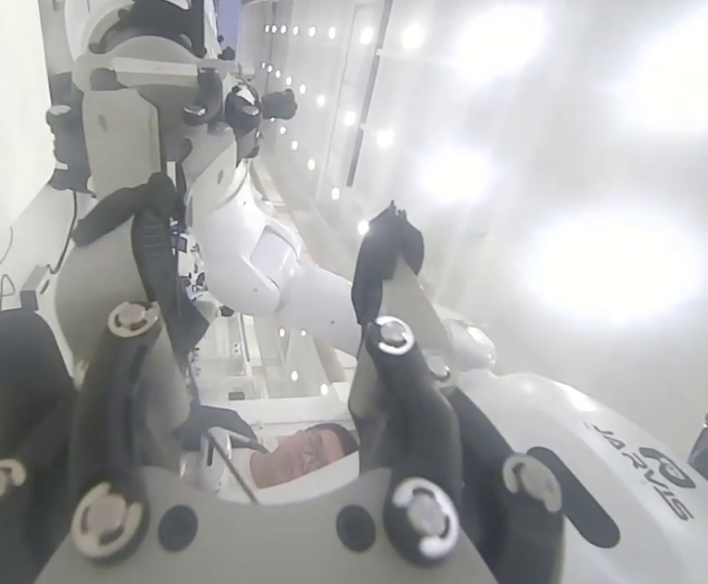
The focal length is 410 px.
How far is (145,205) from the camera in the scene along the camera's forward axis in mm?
106

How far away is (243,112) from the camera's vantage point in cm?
16.3

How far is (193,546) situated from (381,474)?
32mm

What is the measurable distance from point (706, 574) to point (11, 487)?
0.39 metres

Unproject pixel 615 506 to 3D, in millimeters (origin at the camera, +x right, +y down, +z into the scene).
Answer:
(168, 139, 344)

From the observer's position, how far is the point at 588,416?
0.41 meters

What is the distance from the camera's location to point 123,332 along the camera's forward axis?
8.4 cm

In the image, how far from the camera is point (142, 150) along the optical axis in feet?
0.38

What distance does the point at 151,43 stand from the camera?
0.560 feet

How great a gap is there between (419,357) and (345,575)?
4.3 cm

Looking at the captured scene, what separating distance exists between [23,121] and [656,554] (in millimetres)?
701

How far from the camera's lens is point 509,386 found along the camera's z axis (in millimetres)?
448

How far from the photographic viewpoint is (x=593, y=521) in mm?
341

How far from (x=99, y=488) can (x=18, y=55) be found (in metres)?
0.58

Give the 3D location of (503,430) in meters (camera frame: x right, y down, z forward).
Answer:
(0.116, 0.109, 0.394)

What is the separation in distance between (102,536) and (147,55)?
0.639 ft

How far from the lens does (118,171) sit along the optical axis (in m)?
0.12

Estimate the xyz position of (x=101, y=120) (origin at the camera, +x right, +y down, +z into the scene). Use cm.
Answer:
(-8.2, -5.5, 11.4)
